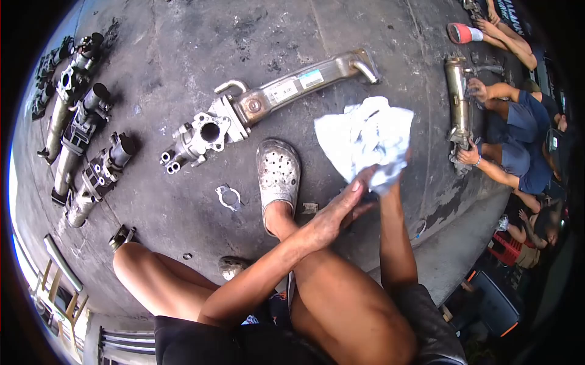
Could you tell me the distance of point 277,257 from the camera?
26.9 centimetres

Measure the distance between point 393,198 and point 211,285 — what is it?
0.458 m

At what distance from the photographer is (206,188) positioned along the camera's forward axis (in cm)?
49.7

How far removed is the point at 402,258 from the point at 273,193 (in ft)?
1.091

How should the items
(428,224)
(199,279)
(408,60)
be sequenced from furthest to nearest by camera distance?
1. (428,224)
2. (408,60)
3. (199,279)

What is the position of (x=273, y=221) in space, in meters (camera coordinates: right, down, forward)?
(-0.054, 0.084, 0.456)

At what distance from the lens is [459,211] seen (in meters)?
0.932

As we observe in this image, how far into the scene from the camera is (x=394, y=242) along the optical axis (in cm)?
31.7

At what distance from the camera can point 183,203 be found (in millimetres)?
499

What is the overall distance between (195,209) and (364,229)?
0.633 metres

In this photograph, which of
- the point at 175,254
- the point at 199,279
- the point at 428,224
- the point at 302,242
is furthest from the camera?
the point at 428,224

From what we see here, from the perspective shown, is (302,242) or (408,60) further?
(408,60)

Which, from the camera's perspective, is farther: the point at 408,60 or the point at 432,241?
the point at 432,241

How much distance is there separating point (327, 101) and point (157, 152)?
0.495 metres

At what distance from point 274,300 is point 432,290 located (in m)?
0.777

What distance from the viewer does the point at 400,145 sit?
23.8 cm

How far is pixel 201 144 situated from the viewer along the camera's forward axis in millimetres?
343

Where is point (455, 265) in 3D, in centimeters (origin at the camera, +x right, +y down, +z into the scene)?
(90.0, 44.0, 69.2)

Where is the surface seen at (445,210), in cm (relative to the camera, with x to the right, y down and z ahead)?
(92.2, 14.6, 87.4)

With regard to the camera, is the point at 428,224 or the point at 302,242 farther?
the point at 428,224

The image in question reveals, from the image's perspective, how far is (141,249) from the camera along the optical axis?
12.66 inches

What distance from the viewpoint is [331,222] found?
228mm

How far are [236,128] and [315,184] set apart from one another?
1.032ft
